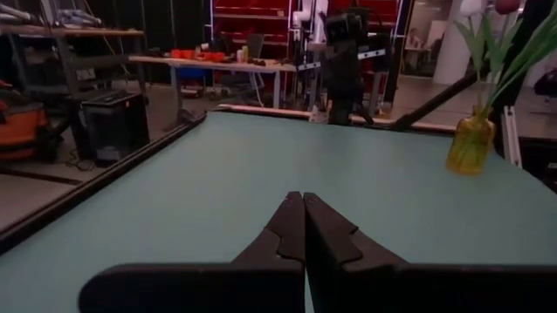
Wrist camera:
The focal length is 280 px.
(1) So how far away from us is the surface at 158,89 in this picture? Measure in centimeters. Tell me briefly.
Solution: 494.1 centimetres or so.
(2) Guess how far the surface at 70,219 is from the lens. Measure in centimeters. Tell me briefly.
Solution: Around 37.0 centimetres.
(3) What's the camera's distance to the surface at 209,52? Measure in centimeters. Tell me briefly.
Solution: 299.8 centimetres from the camera.
